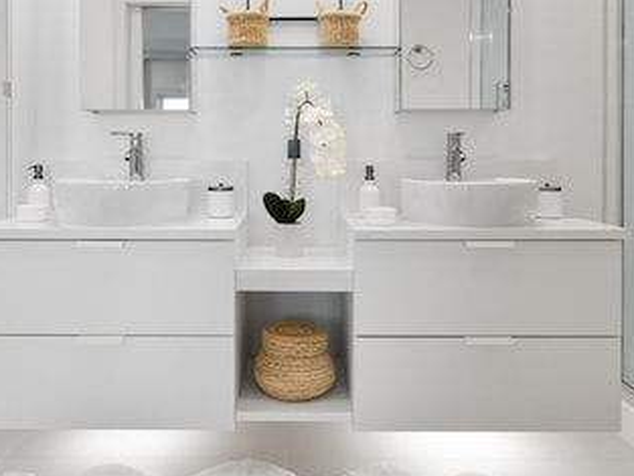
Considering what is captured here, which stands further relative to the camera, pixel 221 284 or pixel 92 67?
pixel 92 67

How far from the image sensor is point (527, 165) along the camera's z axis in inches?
93.4

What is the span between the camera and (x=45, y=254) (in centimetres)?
179

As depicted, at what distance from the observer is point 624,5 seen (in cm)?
227

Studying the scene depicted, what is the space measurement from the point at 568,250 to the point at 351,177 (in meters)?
0.79

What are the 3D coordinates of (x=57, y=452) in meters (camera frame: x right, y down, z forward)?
(-0.87, 0.71, 2.14)

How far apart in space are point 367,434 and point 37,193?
4.65 ft

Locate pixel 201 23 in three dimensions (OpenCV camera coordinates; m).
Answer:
(-0.43, -0.80, 2.24)

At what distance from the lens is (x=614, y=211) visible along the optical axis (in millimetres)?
2373

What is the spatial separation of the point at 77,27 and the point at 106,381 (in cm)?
129

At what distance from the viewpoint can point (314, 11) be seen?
7.34 feet

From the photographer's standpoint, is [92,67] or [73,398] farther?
[92,67]

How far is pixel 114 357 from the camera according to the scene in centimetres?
183

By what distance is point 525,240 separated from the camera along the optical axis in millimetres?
1881

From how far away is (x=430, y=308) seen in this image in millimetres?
1872

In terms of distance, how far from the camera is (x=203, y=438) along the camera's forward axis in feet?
7.42

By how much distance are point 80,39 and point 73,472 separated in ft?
4.88

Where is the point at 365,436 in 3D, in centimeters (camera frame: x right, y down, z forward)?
(16, 68, 229)

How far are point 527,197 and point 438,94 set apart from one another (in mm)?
560

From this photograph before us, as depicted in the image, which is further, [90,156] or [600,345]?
[90,156]

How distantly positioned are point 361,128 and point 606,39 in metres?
0.98
